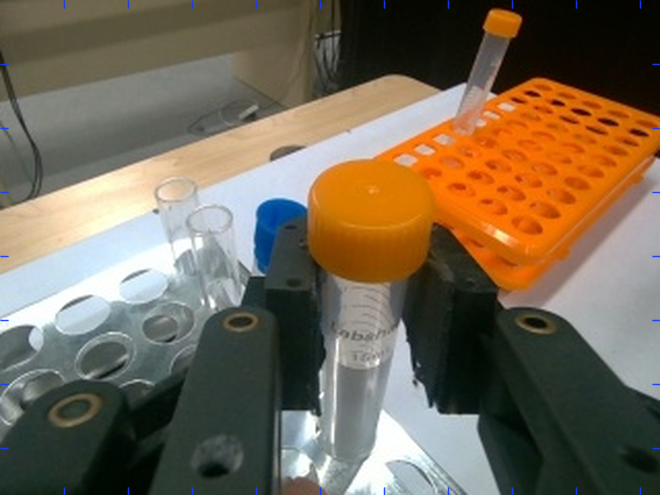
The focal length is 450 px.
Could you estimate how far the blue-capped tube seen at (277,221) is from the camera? 10.6 cm
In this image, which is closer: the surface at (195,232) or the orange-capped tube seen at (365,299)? the orange-capped tube seen at (365,299)
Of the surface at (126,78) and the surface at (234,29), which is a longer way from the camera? the surface at (126,78)
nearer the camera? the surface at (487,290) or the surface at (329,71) the surface at (487,290)
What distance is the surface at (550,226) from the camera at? 26.1 cm
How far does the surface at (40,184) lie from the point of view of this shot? 143.3 cm
